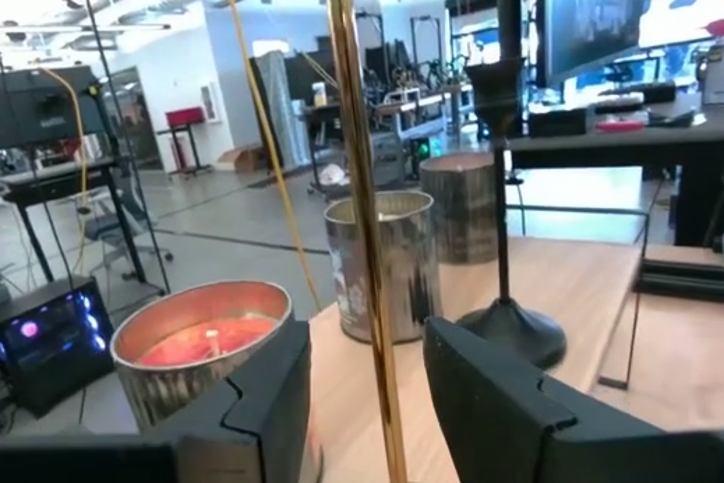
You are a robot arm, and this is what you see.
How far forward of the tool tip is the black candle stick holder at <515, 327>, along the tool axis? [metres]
Roughly 0.144 metres.
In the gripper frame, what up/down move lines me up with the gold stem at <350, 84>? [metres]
0.057 metres up.
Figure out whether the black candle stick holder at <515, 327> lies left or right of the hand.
Right.
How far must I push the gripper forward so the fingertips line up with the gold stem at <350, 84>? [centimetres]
Roughly 1.9 centimetres.
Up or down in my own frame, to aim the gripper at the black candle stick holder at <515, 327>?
Down.
